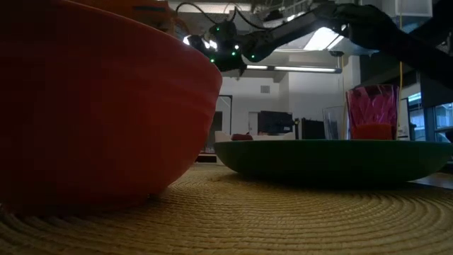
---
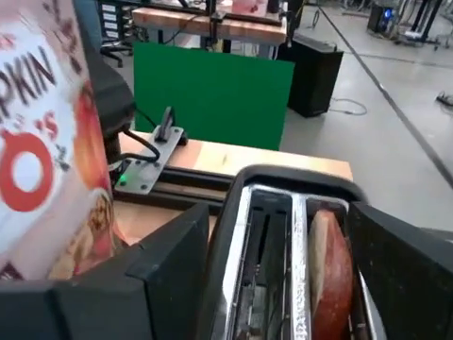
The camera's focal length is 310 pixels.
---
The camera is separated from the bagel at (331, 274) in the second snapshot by 0.6 feet.
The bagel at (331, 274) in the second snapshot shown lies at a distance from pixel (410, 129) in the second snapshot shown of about 9.5 feet.
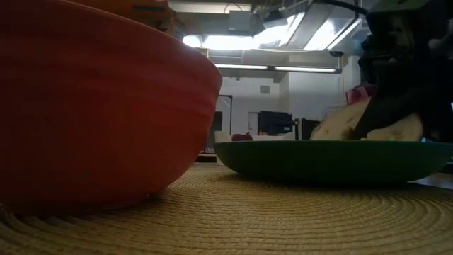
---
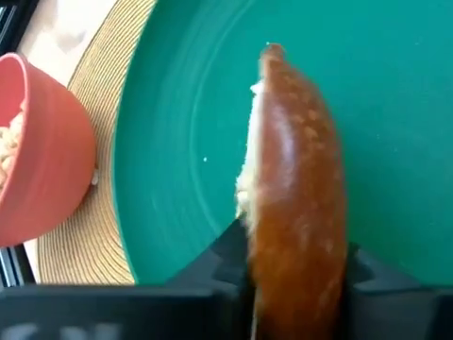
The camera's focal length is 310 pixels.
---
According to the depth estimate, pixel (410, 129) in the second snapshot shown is 8.5 feet from the camera.
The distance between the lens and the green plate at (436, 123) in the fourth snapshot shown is 0.4 feet.
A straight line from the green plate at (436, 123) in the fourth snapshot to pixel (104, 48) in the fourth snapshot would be 1.1 feet long.
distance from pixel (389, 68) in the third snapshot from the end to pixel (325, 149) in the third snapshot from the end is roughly 8.6 feet
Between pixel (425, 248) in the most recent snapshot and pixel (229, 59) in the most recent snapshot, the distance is 0.5 feet.
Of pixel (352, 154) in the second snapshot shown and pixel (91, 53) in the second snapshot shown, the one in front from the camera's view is pixel (91, 53) in the second snapshot shown.
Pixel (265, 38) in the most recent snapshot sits 0.6 feet from the camera.
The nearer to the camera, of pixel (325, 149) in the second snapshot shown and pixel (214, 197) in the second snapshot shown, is pixel (214, 197) in the second snapshot shown.
